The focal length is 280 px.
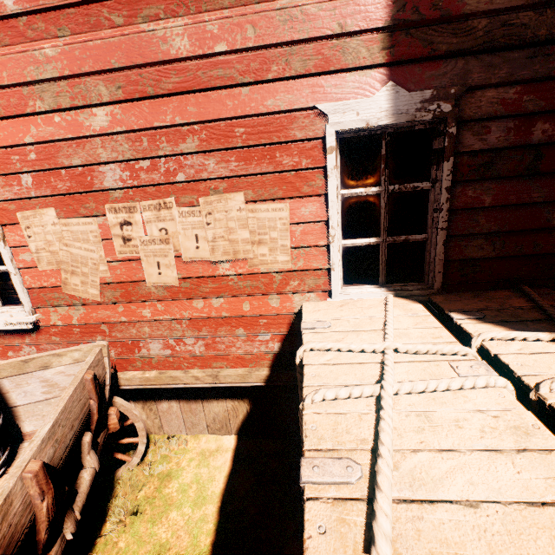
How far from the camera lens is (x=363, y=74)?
2027mm

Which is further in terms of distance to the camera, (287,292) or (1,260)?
(1,260)

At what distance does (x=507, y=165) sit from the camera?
2.13m

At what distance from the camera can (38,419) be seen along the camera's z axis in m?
2.38

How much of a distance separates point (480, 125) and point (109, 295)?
3.52 metres

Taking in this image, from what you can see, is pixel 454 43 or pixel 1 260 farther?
pixel 1 260

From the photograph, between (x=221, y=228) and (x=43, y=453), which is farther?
(x=221, y=228)

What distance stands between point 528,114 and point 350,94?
1.30 m

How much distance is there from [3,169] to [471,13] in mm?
3858

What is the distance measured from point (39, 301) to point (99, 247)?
978 millimetres

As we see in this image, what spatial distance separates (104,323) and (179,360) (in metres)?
0.85

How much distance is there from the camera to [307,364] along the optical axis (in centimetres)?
165

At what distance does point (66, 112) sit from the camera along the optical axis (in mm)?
2275

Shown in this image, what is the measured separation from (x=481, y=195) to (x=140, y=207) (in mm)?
2855

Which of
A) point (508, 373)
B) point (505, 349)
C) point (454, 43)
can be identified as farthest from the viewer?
point (454, 43)

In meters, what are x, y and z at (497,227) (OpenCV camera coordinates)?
(1.80, -0.41, 2.27)

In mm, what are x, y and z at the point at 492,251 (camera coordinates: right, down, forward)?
(1812, -215, 2334)

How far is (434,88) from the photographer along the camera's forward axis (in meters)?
2.01

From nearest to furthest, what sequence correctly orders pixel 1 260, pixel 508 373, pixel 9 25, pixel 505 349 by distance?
pixel 508 373, pixel 505 349, pixel 9 25, pixel 1 260

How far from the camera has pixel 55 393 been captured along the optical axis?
241 cm

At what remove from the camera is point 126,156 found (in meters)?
2.33

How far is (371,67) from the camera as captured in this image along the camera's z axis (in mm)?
2006

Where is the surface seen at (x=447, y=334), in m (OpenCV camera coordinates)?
(1.12, 0.37, 1.82)
